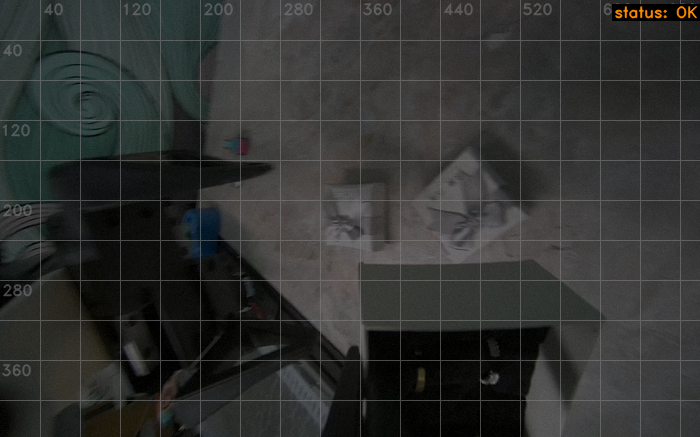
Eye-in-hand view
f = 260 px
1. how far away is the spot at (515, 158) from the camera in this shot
Somewhere near 23.7 centimeters.
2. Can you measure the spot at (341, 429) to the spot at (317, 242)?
Roughly 34.4 centimeters in a straight line.
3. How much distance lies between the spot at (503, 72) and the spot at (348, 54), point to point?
The distance is about 19.9 centimeters.
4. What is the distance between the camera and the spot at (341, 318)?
Estimated at 38.0 centimeters.
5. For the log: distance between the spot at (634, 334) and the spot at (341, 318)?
Best guess: 29.9 centimeters.
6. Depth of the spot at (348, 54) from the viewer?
Around 34.9 centimeters.
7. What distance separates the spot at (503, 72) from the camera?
23.9 centimeters or so.
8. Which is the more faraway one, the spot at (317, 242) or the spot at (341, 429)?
The spot at (317, 242), it's more distant.
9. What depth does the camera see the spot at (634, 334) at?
19.6 centimeters or so.
